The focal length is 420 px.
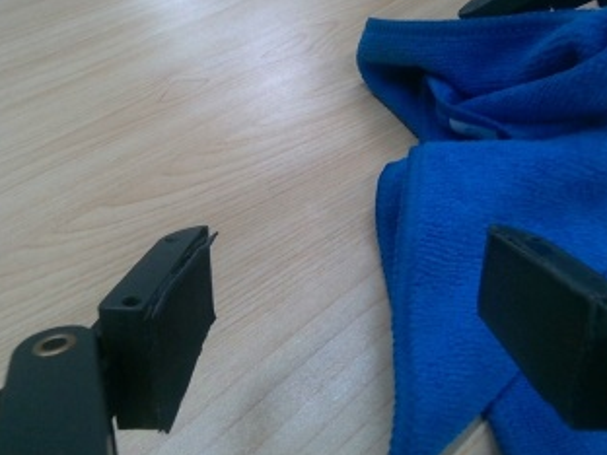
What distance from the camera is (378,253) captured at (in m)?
0.175

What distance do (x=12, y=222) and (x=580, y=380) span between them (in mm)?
213

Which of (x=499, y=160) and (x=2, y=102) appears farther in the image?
(x=2, y=102)

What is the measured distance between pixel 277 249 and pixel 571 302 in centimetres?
12.0

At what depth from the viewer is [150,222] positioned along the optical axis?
186 millimetres

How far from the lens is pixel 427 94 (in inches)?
8.32

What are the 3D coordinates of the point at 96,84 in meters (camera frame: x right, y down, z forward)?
(-0.120, -0.083, 0.244)

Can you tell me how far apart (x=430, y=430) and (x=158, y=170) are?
0.161 metres

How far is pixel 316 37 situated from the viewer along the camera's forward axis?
10.59 inches

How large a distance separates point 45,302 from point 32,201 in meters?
0.057

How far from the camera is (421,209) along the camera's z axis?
143 millimetres

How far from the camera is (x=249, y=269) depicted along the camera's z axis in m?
0.172

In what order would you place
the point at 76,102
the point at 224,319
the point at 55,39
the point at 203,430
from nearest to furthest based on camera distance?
the point at 203,430 → the point at 224,319 → the point at 76,102 → the point at 55,39

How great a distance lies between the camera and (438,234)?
0.453 feet

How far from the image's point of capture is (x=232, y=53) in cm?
26.0

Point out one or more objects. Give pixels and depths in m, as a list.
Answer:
- cloth (543,197): 0.150 m

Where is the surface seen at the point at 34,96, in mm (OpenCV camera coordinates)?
(-153, -75, 238)

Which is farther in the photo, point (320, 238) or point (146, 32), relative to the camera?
point (146, 32)
